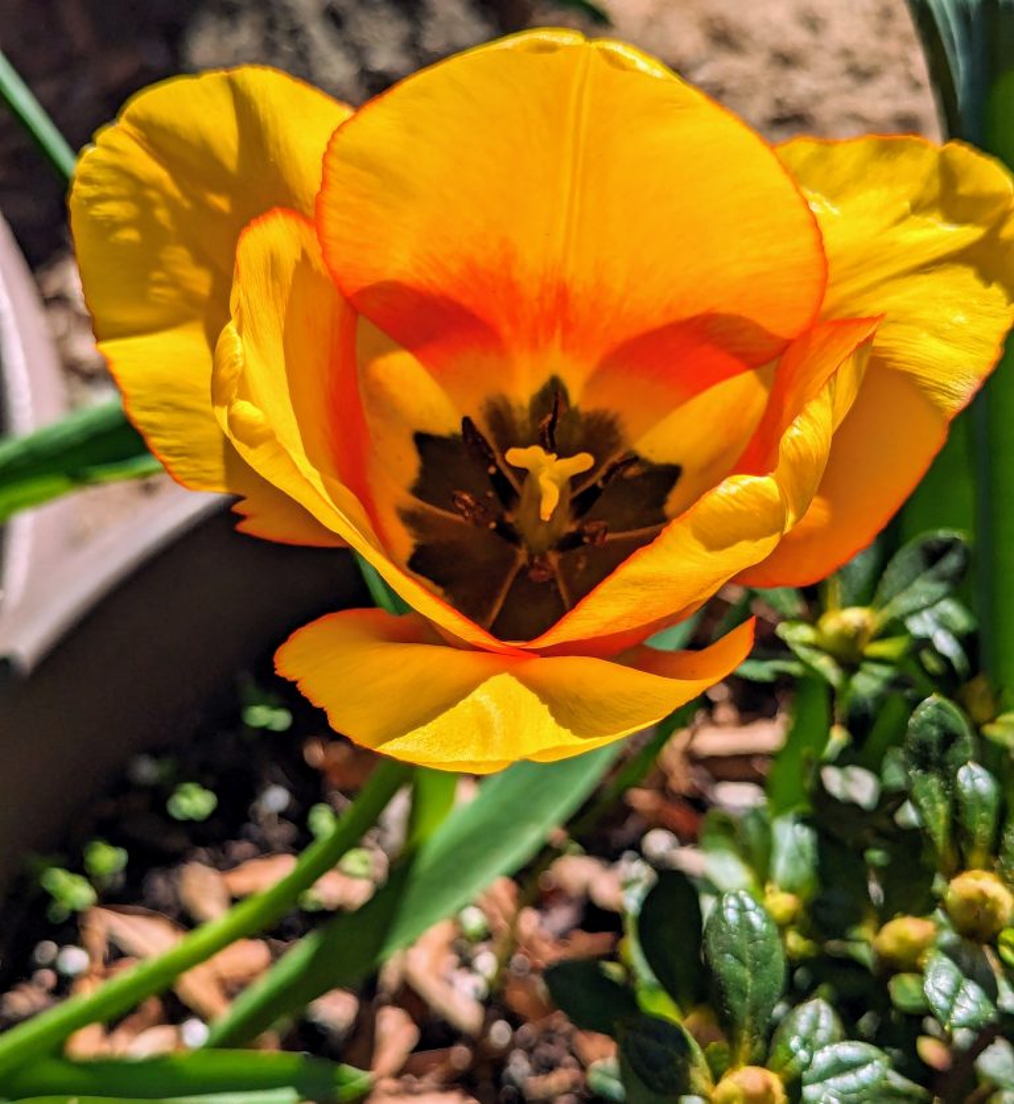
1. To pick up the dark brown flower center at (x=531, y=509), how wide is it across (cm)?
2.5 cm.
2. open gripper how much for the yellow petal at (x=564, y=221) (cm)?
4.8 cm.
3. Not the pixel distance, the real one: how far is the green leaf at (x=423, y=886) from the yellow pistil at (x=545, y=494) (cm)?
6.3 cm.
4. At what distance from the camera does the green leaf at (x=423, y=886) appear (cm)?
24.1 cm.
